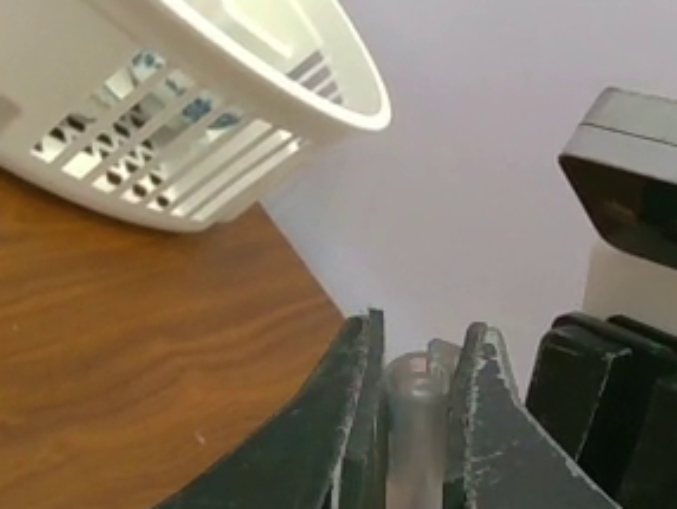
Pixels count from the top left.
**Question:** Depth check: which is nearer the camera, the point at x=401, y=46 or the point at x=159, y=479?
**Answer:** the point at x=159, y=479

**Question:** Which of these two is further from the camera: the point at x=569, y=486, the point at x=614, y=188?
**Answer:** the point at x=614, y=188

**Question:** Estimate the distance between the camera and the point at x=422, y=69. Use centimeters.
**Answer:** about 83.8 centimeters

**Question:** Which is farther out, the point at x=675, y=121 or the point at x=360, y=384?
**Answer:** the point at x=675, y=121

